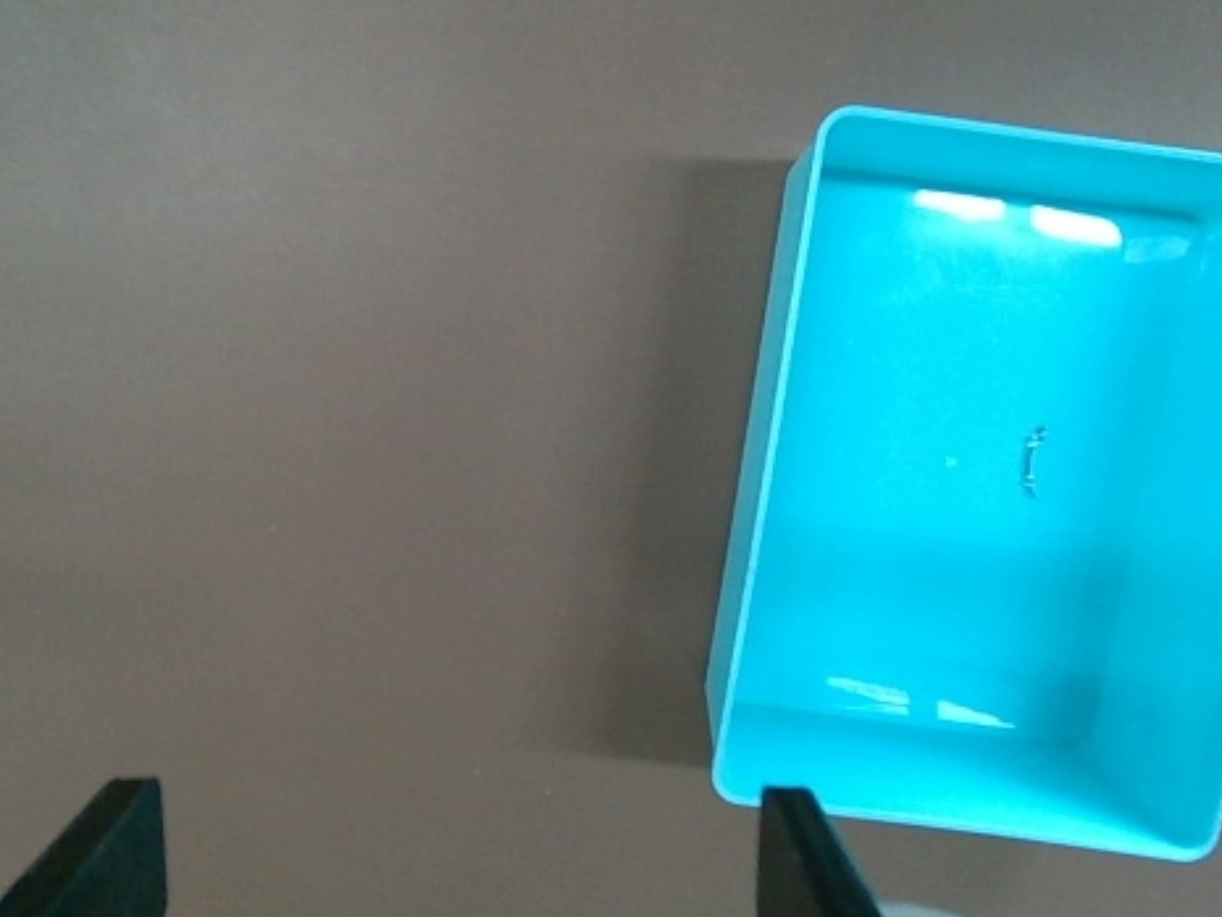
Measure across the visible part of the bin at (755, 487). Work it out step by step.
Real span ≈ 31.8 cm
Edge pixels: (977, 835), (1089, 137)
Span in the image = √((1089 - 977)² + (835 - 137)²) = 707 px
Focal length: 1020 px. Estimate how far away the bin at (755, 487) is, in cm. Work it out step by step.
Distance = focal length × real span / span in the image = 1020 × 31.8 / 707 = 45.9 cm
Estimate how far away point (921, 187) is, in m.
0.533
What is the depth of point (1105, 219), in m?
0.534
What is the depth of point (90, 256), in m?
0.551
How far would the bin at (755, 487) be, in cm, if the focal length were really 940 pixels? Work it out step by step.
Distance = focal length × real span / span in the image = 940 × 31.8 / 707 = 42.3 cm
